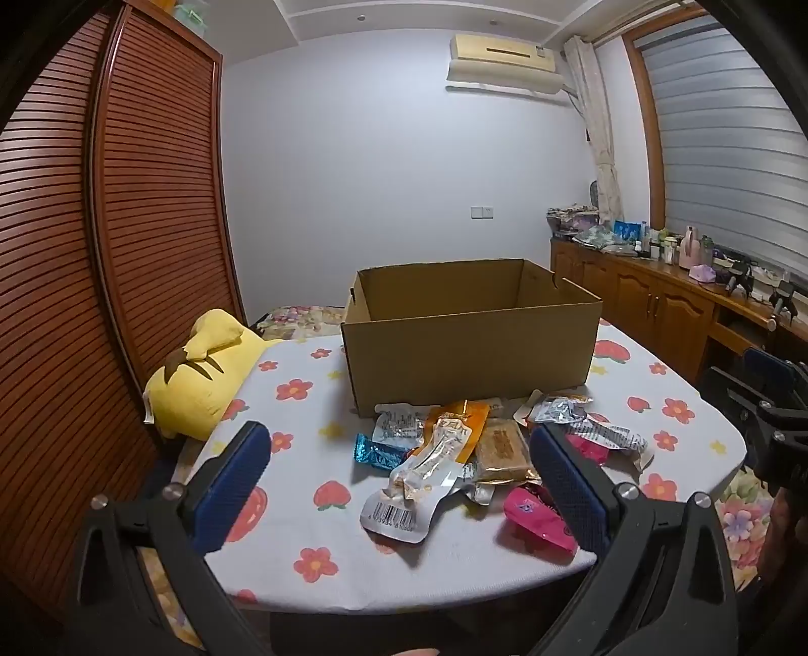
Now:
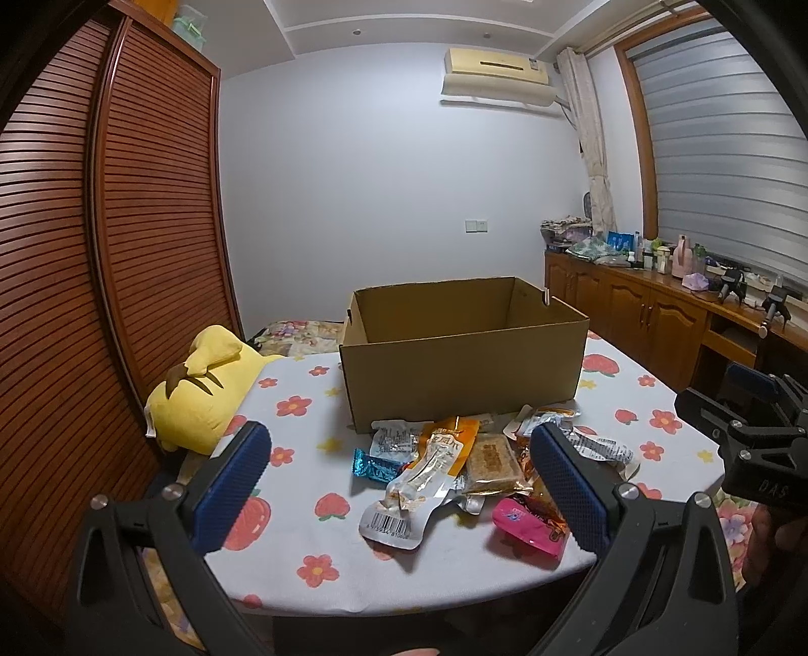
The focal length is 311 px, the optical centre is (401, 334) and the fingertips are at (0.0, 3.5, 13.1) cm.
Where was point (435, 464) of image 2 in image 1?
[442, 450]
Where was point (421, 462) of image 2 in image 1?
[427, 448]
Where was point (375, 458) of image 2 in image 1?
[379, 444]
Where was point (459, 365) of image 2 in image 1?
[469, 345]
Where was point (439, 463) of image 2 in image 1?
[446, 449]
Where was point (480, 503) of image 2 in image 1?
[489, 493]
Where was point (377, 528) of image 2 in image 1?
[380, 519]
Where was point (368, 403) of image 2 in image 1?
[372, 385]
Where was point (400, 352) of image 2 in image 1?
[405, 331]
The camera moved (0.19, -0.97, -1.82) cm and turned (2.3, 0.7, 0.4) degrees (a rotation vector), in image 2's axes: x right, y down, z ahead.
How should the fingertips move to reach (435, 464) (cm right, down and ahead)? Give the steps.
Same point in image 1: (442, 450)
Lens distortion: small
Without the rotation = (442, 450) rotated by (-2.3, -0.7, -0.4) degrees = (440, 464)
Disparity in x = 440 - 435 = 5 px, too small to triangulate
Depth by eye ~ 27.2 cm
Right of the camera ~ 3.2 cm
Down from the camera ~ 12.2 cm
From the fingertips = (right, down, depth) - fingertips = (3.2, 12.2, 27.2) - (0.0, 3.5, 13.1) = (3.2, 8.7, 14.1) cm
Would closing now pinch that exact spot? no
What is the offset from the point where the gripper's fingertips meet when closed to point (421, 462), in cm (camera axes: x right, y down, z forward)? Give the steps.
Same point in image 1: (427, 448)
Lens distortion: small
Without the rotation = (427, 448) rotated by (-2.3, -0.7, -0.4) degrees = (424, 462)
Disparity in x = 424 - 421 = 3 px, too small to triangulate
Depth by eye ~ 28.8 cm
Right of the camera ~ 2.0 cm
Down from the camera ~ 12.6 cm
From the fingertips = (right, down, depth) - fingertips = (2.0, 12.6, 28.8) - (0.0, 3.5, 13.1) = (2.0, 9.1, 15.7) cm
Would closing now pinch that exact spot? no
